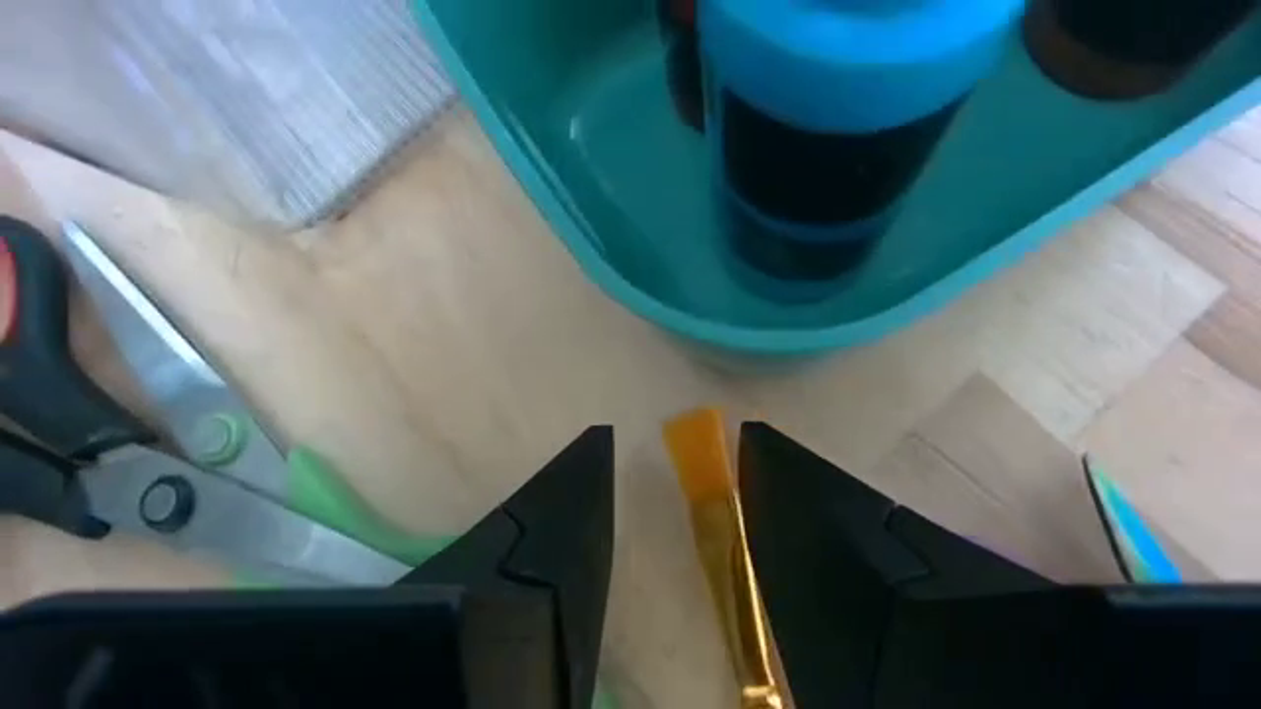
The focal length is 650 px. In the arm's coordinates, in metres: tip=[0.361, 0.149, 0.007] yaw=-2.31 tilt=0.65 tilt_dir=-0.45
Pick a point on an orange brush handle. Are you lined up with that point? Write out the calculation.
Orange brush handle: pixel (700, 473)
Where the gripper would land, going straight down: (699, 466)
Error right in the image ≈ 0.001 m
Error up in the image ≈ -0.001 m
Image right, in the arm's axes = (cos(yaw), sin(yaw)) = (cos(-2.31), sin(-2.31)) = (-0.674, -0.739)
Image up, in the arm's axes = (-sin(yaw), cos(yaw)) = (0.739, -0.674)
Move = error right × image right + error up × image up = 0.001 × (-0.674, -0.739) + (-0.001) × (0.739, -0.674) = (-0.001, 0.000) m
Goal = tip + move = (0.361, 0.149) + (-0.001, 0.000) = (0.360, 0.149) m
Distance to move = √((-0.001)² + 0.000²) = 0.001 m
Lined up (within 0.02 m)? 0.001 < 0.02, so yes
